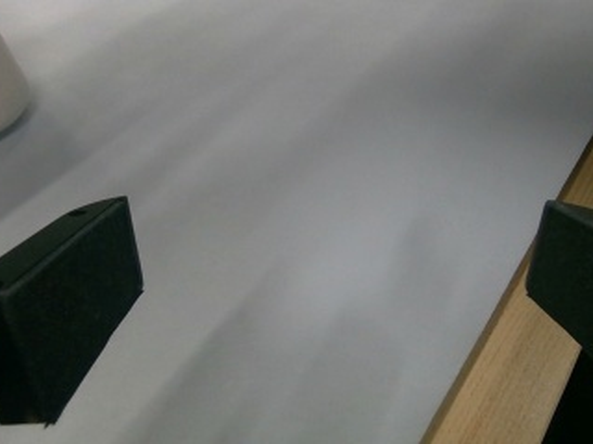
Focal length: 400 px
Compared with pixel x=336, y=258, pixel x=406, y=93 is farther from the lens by 48 mm.
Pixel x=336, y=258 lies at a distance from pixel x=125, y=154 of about 100 mm.
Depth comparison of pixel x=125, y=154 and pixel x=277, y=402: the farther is pixel x=125, y=154.
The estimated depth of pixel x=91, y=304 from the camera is 75 mm.
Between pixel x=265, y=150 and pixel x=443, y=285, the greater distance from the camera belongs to pixel x=265, y=150.
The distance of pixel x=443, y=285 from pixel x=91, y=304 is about 110 mm.
